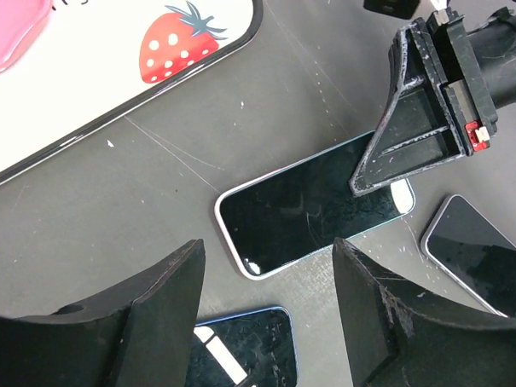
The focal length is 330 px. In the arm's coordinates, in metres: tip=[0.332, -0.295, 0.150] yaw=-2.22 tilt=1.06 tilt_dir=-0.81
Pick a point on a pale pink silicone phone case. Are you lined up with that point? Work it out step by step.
Pale pink silicone phone case: at (17, 21)
Where the gripper would land if it went straight down: (227, 253)
Offset right in the image ≈ -0.159 m
Offset up in the image ≈ 0.165 m
Image right, in the arm's axes = (cos(yaw), sin(yaw)) = (cos(-2.22), sin(-2.22)) = (-0.605, -0.797)
Image up, in the arm's axes = (-sin(yaw), cos(yaw)) = (0.797, -0.605)
Move = offset right × image right + offset up × image up = -0.159 × (-0.605, -0.797) + 0.165 × (0.797, -0.605) = (0.228, 0.027) m
Goal = tip + move = (0.332, -0.295) + (0.228, 0.027) = (0.560, -0.268) m
Distance to move = √(0.228² + 0.027²) = 0.230 m
Lined up (within 0.02 m)? 0.230 ≥ 0.02, so no
